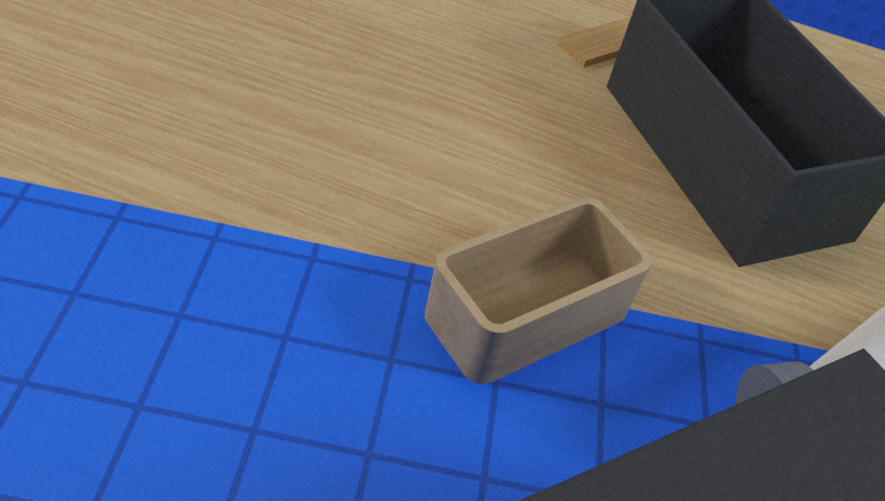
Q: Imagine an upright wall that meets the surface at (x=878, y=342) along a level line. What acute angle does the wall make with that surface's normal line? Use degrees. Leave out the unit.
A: 40
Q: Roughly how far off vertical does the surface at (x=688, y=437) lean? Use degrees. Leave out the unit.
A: 90
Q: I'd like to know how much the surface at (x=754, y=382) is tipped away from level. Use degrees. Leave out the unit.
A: 90
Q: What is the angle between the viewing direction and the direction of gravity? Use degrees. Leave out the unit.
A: 42
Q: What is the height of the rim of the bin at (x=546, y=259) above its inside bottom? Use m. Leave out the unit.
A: 0.03
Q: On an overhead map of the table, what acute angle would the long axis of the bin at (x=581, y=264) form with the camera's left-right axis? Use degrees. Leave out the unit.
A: 32
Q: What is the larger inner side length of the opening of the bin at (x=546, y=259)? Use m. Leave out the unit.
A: 0.07
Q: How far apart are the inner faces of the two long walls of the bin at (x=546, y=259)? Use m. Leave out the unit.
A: 0.03
